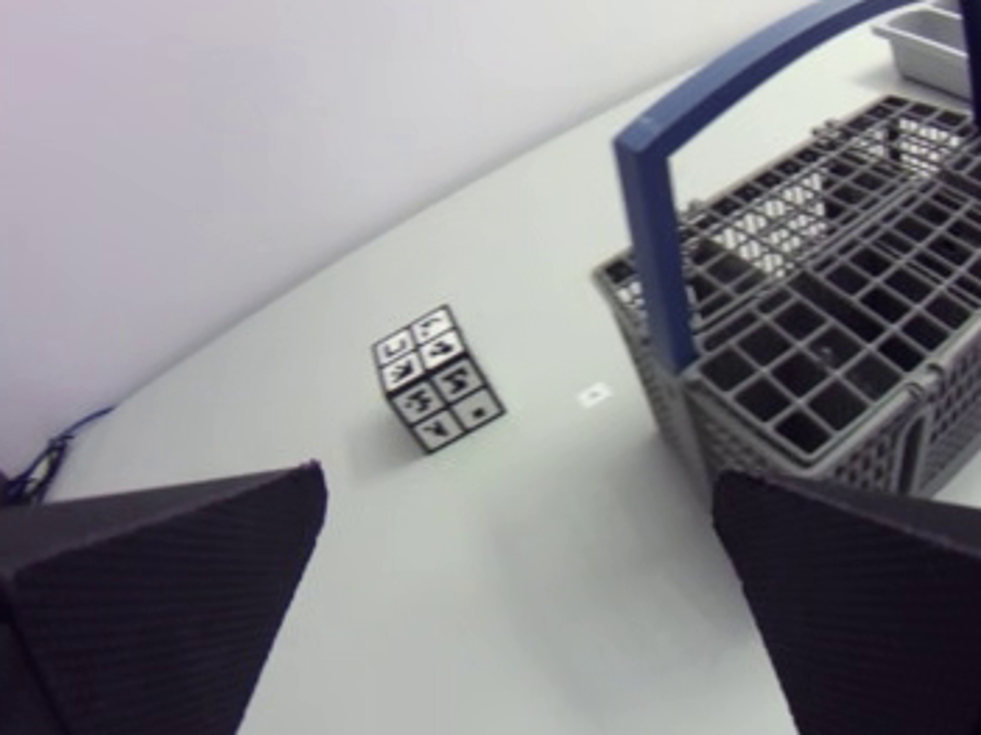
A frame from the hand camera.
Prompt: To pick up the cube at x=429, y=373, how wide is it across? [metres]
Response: roughly 0.057 m

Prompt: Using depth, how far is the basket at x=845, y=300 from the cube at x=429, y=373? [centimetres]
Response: roughly 24.4 cm

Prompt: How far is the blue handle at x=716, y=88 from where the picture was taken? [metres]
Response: roughly 0.176 m

